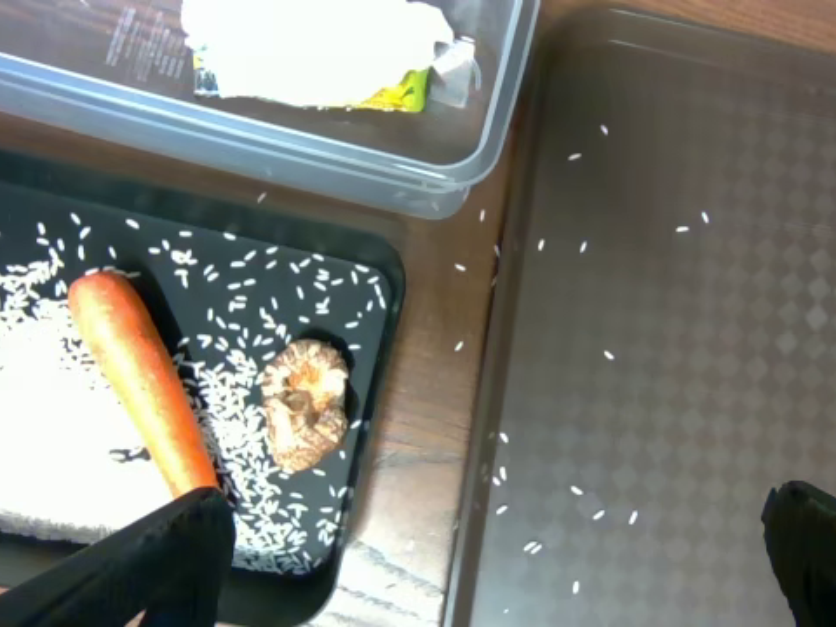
> For the fingertips, which is closer: the shallow black tray at pixel (737, 354) or the small brown wrinkled food chunk at pixel (305, 373)?
A: the small brown wrinkled food chunk
B: the shallow black tray
A: the small brown wrinkled food chunk
> Please say if the carrot at pixel (110, 316) is on the left or right of the tool.
A: left
B: right
A: left
> Along the approach direction, how far is the carrot at pixel (110, 316) past the fingertips?
A: 10 centimetres
B: 17 centimetres
B: 17 centimetres
